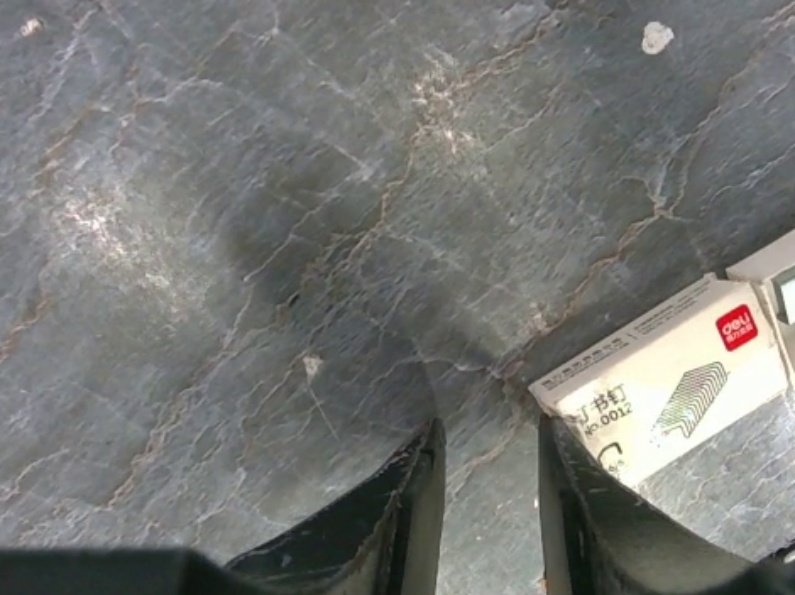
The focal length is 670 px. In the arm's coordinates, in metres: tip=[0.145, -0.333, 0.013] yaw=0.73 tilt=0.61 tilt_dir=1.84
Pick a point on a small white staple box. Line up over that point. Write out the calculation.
Small white staple box: at (696, 362)
Going straight down, the gripper lands at: (480, 427)
Gap right in the picture ≈ 0.044 m
Gap up in the picture ≈ 0.017 m
Picture right, in the arm's axes = (cos(yaw), sin(yaw)) = (cos(0.73), sin(0.73)) = (0.745, 0.667)
Picture up, in the arm's axes = (-sin(yaw), cos(yaw)) = (-0.667, 0.745)
Move = gap right × picture right + gap up × picture up = 0.044 × (0.745, 0.667) + 0.017 × (-0.667, 0.745) = (0.021, 0.042) m
Target = tip + move = (0.145, -0.333) + (0.021, 0.042) = (0.166, -0.291) m
Distance to move = √(0.021² + 0.042²) = 0.047 m
Lined up before the move (within 0.02 m)? 0.047 ≥ 0.02, so no
